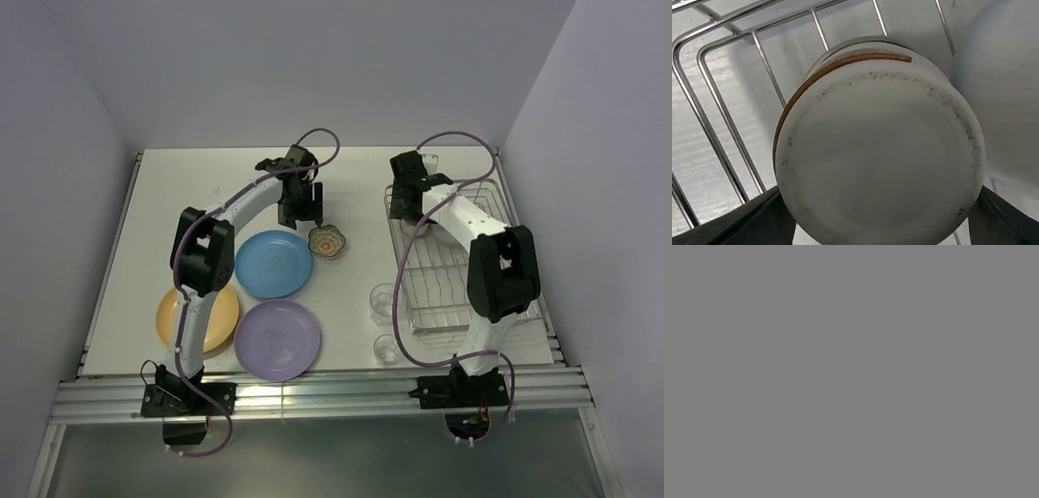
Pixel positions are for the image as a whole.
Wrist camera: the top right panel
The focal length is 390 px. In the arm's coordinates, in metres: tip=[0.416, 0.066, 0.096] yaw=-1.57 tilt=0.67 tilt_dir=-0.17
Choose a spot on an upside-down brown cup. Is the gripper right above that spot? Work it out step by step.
Upside-down brown cup: at (879, 170)
Where the gripper would land: (880, 192)
Offset right in the image ≈ -0.003 m
Offset up in the image ≈ 0.018 m
Image right, in the arm's axes = (cos(yaw), sin(yaw)) = (cos(-1.57), sin(-1.57)) = (0.001, -1.000)
Image up, in the arm's axes = (-sin(yaw), cos(yaw)) = (1.000, 0.001)
Move = offset right × image right + offset up × image up = -0.003 × (0.001, -1.000) + 0.018 × (1.000, 0.001) = (0.018, 0.003) m
New position = tip + move = (0.416, 0.066) + (0.018, 0.003) = (0.434, 0.069) m
Distance to move = √(0.018² + 0.003²) = 0.018 m
Lined up (within 0.02 m)? 0.018 < 0.02, so yes
